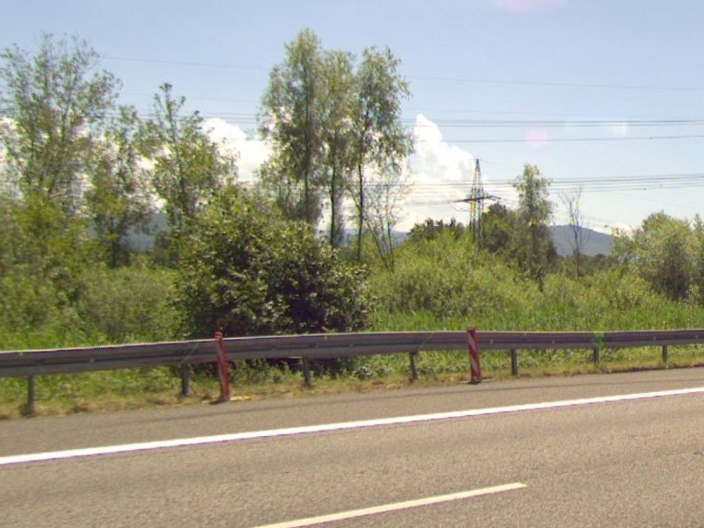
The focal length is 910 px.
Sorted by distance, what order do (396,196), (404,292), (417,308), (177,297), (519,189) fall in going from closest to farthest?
1. (177,297)
2. (417,308)
3. (404,292)
4. (396,196)
5. (519,189)

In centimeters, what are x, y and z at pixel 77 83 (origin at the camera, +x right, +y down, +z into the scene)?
(-1004, -655, 3759)

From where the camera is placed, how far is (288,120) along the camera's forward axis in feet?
140

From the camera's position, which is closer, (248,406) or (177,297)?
(248,406)

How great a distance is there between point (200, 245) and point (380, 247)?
24923mm

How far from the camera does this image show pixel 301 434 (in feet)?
32.3

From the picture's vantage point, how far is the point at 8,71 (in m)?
34.7

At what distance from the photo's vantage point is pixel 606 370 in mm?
16363

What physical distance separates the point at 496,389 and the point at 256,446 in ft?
17.7

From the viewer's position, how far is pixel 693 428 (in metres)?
9.34

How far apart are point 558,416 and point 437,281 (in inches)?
902

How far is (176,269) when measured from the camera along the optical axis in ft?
55.8

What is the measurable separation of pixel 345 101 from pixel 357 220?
19.6 feet

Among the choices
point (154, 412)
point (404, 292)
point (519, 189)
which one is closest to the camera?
point (154, 412)

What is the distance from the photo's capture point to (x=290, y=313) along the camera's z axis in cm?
1830

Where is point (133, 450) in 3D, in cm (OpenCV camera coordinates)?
(-198, 169, 913)

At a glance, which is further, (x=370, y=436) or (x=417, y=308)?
(x=417, y=308)

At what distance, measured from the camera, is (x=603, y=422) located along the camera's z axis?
998 centimetres

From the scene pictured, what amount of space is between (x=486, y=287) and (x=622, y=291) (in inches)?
318

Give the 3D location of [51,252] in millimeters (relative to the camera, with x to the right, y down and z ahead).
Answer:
(-8836, -322, 30194)

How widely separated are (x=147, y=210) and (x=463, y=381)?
35181mm

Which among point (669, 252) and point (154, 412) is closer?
point (154, 412)

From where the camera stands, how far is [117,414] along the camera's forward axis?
38.3 feet
